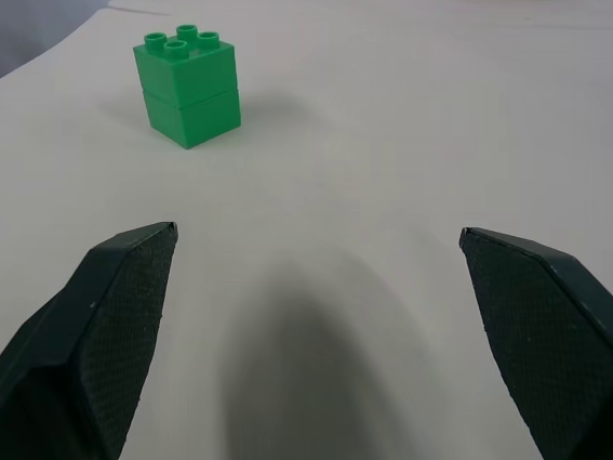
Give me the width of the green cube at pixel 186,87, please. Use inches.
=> approx. 1.9 in
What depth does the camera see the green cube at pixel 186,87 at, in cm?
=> approx. 19.9 cm
